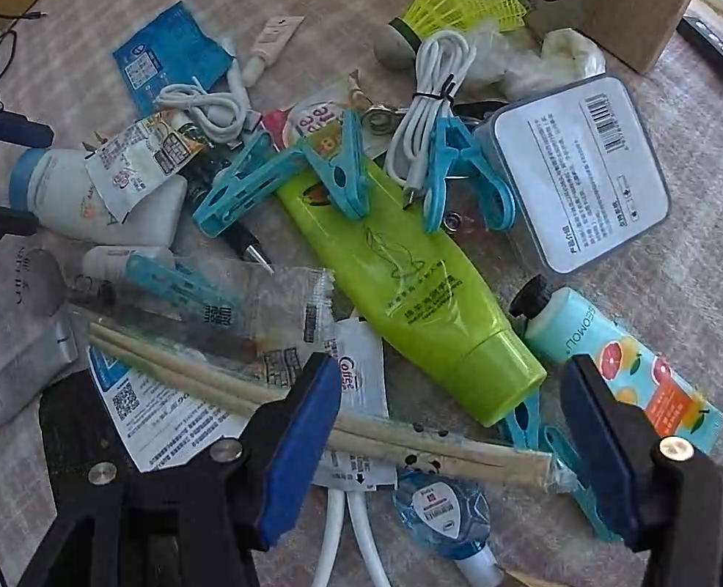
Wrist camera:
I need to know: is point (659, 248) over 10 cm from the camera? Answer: Yes
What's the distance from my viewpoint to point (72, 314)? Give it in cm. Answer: Approximately 20.5 cm
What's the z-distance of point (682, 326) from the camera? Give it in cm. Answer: Approximately 15.9 cm
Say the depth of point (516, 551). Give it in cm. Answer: Approximately 14.6 cm
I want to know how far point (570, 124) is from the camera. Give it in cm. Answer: Approximately 14.7 cm
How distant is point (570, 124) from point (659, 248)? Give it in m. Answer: Approximately 0.076 m
